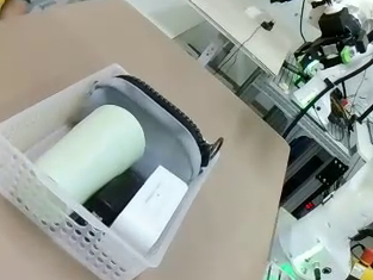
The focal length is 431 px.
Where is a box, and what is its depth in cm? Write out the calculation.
Pixel: (147, 210)
Edge pixels: (135, 195), (169, 222)
Size in pixels = √((169 − 135)² + (222 − 195)²) = 43 px
Physical size ≈ 4.8 cm
Distance from the camera = focal length × physical size ÷ size in pixels = 431 × 4.8 ÷ 43 = 48.1 cm
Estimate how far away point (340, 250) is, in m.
0.955
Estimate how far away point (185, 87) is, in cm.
90.4
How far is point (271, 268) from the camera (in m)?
0.921
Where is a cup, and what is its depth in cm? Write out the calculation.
Pixel: (91, 154)
Edge pixels: (73, 128), (115, 176)
Size in pixels = √((115 − 73)² + (176 − 128)²) = 64 px
Physical size ≈ 7.4 cm
Distance from the camera = focal length × physical size ÷ size in pixels = 431 × 7.4 ÷ 64 = 49.8 cm
